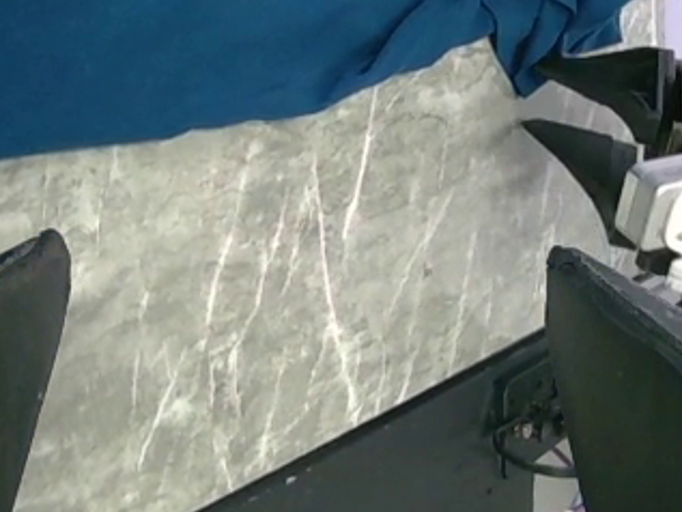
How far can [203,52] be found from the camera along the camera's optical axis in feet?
1.139

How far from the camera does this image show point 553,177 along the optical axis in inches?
24.78

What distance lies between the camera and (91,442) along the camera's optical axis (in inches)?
13.24

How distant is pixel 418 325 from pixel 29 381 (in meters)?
0.383

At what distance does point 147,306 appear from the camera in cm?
34.9

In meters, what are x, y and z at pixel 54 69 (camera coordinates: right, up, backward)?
(-0.103, 0.067, -0.296)

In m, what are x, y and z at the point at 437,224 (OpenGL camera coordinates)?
(0.058, 0.020, -0.511)

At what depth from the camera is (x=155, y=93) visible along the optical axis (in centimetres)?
33.2

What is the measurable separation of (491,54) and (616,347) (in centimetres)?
45.5

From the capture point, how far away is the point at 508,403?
0.581 meters

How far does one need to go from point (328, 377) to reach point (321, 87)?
149 mm

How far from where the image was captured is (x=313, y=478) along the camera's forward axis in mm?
440

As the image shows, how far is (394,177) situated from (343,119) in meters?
0.056

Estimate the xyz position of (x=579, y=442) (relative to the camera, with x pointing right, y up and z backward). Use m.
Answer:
(0.036, -0.028, -0.132)

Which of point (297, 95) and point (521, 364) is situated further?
point (521, 364)

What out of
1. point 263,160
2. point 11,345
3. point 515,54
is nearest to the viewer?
point 11,345

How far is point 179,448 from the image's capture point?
0.371m

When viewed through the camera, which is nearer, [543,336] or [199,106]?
[199,106]

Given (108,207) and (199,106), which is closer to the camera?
(108,207)

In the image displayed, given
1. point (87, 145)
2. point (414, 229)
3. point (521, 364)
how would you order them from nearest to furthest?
point (87, 145) → point (414, 229) → point (521, 364)

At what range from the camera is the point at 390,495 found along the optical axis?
1.614ft

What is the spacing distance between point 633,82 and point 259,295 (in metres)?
0.275

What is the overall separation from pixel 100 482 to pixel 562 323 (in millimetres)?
252
